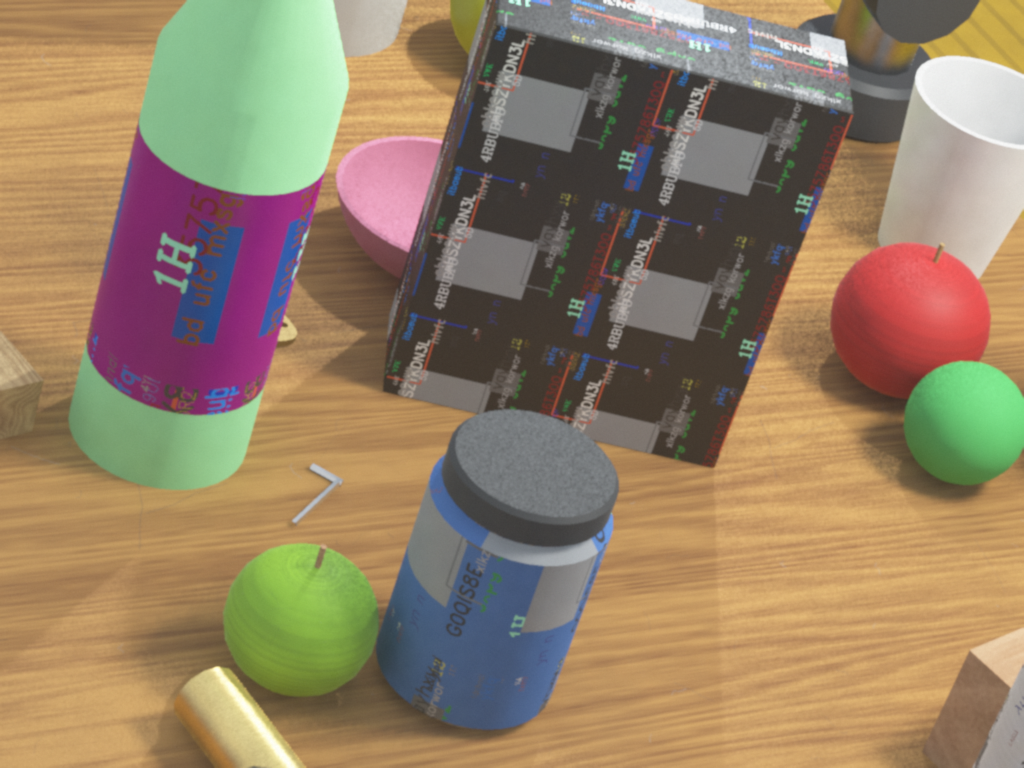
- Need to know the nearer one: pixel <892, 210> or the hex key at <322, 496>.
- the hex key at <322, 496>
- How far is pixel <741, 37> from me, looking through this camera?
- roughly 1.34 m
- Is the ball at <965, 423> nearer the camera than the jar at <498, 569>, or is it the reverse?
- the jar
- distance camera pixel <519, 619>
- roughly 1.20 m
